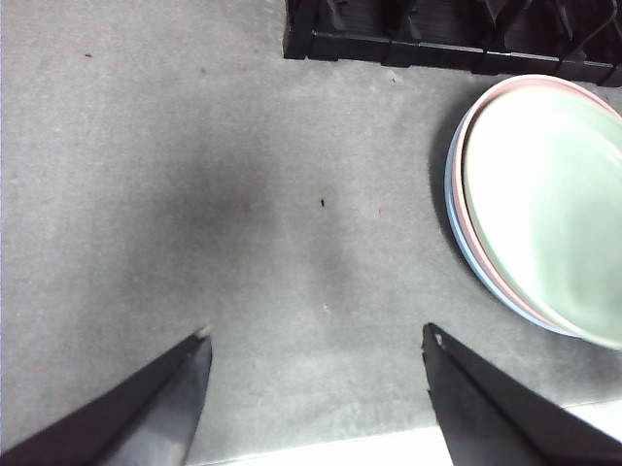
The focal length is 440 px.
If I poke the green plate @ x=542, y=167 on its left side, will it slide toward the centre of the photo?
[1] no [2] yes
1
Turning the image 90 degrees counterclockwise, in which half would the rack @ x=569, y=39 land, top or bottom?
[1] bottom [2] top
2
